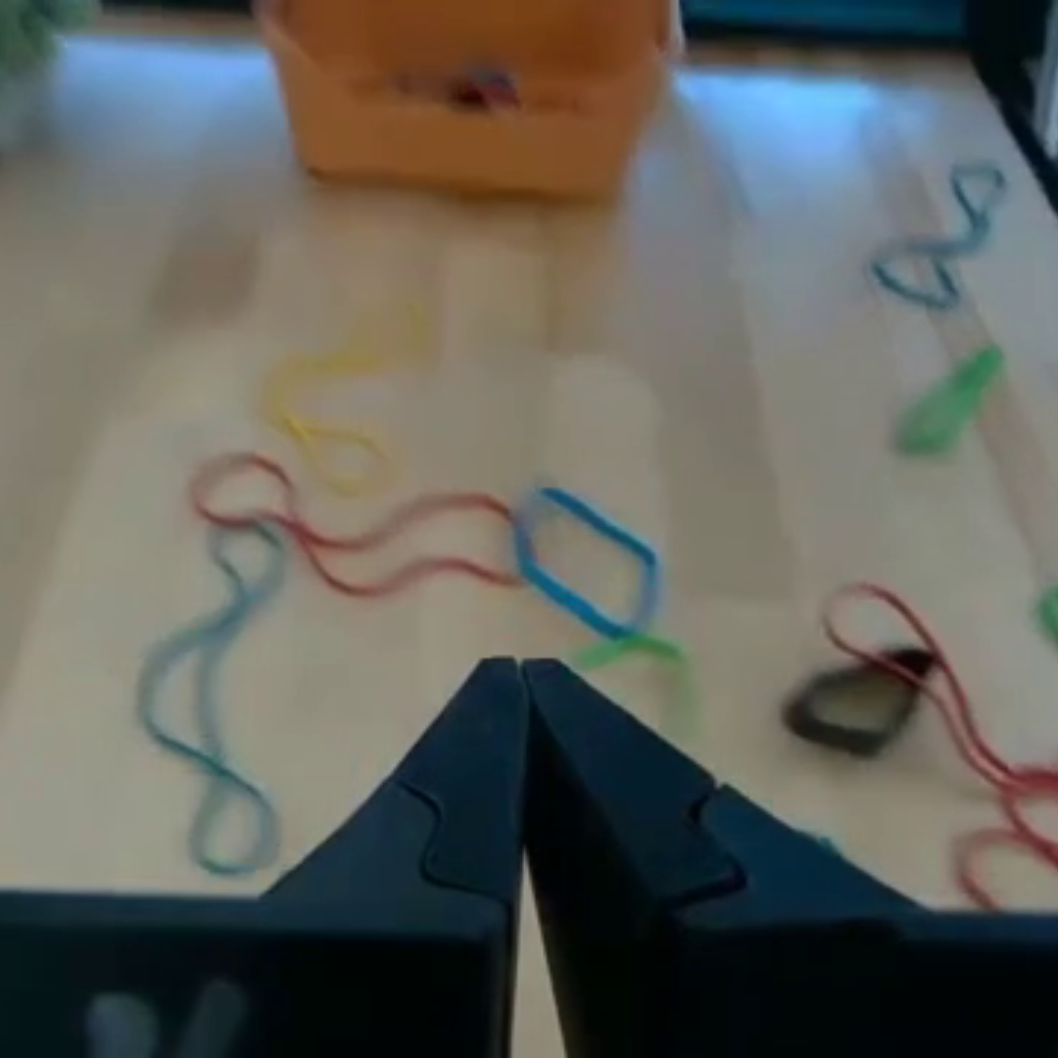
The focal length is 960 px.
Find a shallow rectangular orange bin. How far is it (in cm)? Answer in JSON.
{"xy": [583, 48], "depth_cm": 55.3}
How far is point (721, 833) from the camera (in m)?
0.066
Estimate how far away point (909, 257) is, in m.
0.484
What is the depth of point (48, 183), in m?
0.504
